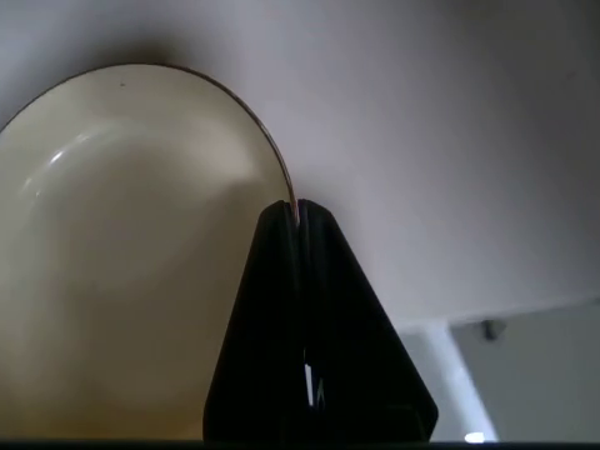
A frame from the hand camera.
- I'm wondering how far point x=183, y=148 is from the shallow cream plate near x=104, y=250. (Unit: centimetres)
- 6.3 cm
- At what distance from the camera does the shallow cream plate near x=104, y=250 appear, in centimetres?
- 19.0 cm
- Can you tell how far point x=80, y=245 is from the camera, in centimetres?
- 19.0 cm
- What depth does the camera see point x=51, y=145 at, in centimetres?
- 18.6 cm
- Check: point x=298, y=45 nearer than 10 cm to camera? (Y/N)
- N
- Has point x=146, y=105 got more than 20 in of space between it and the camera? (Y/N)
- N
